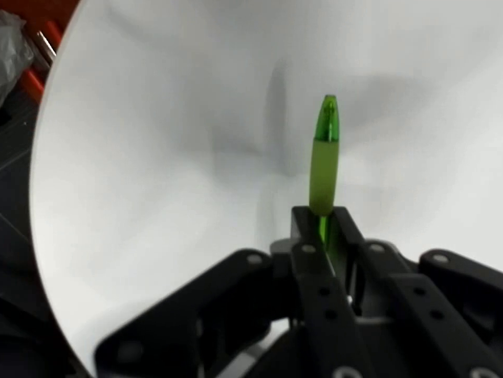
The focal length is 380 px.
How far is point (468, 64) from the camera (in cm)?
19.0
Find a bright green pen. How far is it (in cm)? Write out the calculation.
Pixel: (326, 139)
Edges: (310, 166), (337, 168)
Size in pixels = sqrt((337 - 310)^2 + (168 - 166)^2) = 27 px
Physical size ≈ 1.1 cm
Depth = focal length * physical size / size in pixels = 380 * 1.1 / 27 = 15.5 cm
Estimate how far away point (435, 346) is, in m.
0.076
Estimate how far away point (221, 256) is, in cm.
25.6
